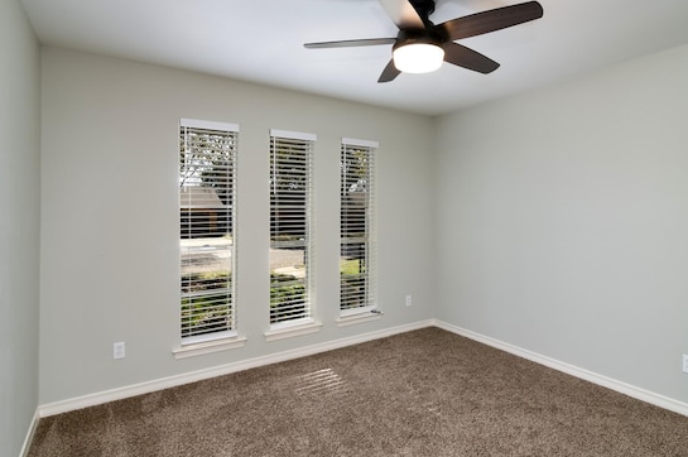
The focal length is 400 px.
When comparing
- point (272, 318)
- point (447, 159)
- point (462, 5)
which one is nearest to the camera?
point (462, 5)

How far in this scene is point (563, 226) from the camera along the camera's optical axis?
351 cm

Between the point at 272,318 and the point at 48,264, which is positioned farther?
the point at 272,318

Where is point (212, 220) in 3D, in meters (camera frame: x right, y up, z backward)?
(-1.14, 0.08, -3.57)

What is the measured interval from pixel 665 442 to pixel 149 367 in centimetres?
367

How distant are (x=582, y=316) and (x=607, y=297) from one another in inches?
11.4

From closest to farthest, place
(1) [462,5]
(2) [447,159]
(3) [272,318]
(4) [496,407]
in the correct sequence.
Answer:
(1) [462,5] < (4) [496,407] < (3) [272,318] < (2) [447,159]

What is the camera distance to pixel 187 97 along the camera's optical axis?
3.38m

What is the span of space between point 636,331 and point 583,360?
539mm

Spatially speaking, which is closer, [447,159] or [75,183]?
[75,183]

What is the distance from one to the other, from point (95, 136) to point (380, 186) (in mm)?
2694

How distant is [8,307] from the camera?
2.11 meters

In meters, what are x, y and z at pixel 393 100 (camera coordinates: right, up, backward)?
(0.53, 1.35, -4.13)

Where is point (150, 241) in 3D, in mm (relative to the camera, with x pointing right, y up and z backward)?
(-1532, -100, -3293)

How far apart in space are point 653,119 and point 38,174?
4438 mm

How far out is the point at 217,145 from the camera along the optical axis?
3.56m

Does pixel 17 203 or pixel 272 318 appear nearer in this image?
pixel 17 203

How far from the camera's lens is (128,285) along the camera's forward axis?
10.6 ft

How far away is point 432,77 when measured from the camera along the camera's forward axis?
3374 mm

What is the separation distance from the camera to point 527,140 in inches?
149

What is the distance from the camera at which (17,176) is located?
7.41 feet

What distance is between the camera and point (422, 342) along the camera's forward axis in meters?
4.32

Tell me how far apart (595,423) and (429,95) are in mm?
3055
